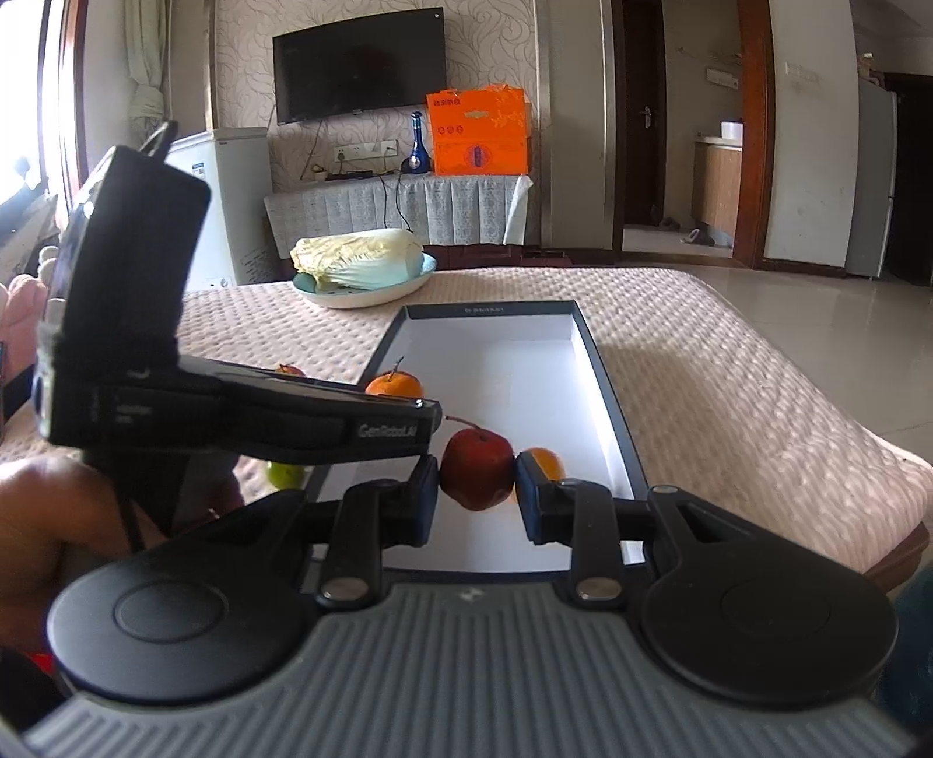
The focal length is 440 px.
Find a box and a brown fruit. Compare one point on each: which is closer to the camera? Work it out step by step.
Box: at (481, 130), depth ≈ 160.1 cm
Brown fruit: at (477, 464), depth ≈ 12.5 cm
Comparison: 12.5 < 160.1
Closer: brown fruit
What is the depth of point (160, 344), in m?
0.087
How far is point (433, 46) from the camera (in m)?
1.696
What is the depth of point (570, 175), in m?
2.031
